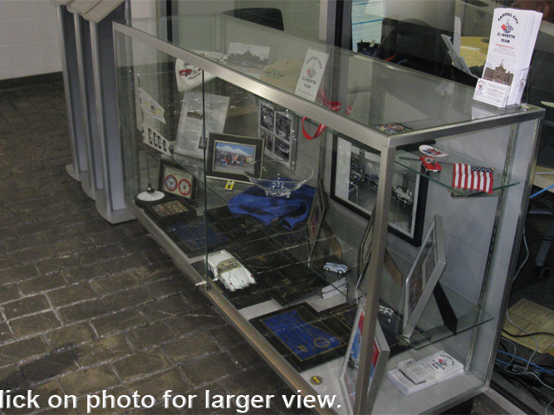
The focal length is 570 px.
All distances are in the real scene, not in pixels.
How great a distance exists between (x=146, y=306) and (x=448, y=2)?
1972 millimetres

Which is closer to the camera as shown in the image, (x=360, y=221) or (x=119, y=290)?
(x=360, y=221)

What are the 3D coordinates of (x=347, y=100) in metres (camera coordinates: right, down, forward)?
(0.22, -0.34, 1.79)

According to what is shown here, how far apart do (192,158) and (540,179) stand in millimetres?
1594

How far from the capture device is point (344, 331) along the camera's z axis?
2155 mm

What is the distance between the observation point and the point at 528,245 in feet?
8.02

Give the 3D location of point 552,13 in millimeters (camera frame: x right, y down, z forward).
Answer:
(949, -668, 1954)

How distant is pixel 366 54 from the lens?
265 cm

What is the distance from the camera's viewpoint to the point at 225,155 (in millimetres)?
2561

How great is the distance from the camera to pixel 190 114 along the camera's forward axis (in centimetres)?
274

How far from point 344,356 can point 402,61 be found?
4.27ft

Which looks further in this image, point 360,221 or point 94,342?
point 94,342

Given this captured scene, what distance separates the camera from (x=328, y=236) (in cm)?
235

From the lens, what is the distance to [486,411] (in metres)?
2.24

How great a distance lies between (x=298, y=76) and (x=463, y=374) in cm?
127

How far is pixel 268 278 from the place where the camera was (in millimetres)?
2537

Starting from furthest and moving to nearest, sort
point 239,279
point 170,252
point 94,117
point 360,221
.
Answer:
point 94,117, point 170,252, point 239,279, point 360,221

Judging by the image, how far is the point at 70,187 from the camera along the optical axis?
4.11 m

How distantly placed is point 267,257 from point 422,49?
112 cm

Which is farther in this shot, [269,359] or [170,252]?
[170,252]

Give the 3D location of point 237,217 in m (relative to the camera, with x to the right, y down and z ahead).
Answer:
(-0.18, 0.05, 2.61)

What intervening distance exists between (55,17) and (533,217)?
18.9 ft

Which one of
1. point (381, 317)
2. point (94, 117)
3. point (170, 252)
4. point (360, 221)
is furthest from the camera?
point (94, 117)
